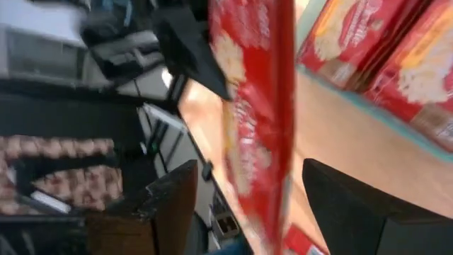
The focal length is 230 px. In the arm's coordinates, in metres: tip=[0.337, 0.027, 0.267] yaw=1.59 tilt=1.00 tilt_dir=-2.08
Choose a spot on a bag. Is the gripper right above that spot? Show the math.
Bag: pixel (258, 134)
Spot straight below the gripper: (418, 155)
Error right in the picture: about -0.019 m
Error up in the picture: about 0.017 m
Picture right, in the arm's axes = (cos(yaw), sin(yaw)) = (cos(1.59), sin(1.59)) = (-0.019, 1.000)
Picture up, in the arm's axes = (-sin(yaw), cos(yaw)) = (-1.000, -0.019)
Move = error right * picture right + error up * picture up = -0.019 * (-0.019, 1.000) + 0.017 * (-1.000, -0.019) = (-0.017, -0.019) m
New position = tip + move = (0.337, 0.027) + (-0.017, -0.019) = (0.320, 0.008) m
Length of the move = sqrt((-0.017)^2 + (-0.019)^2) = 0.025 m
Lined up (within 0.02 m)? 0.025 >= 0.02, so no
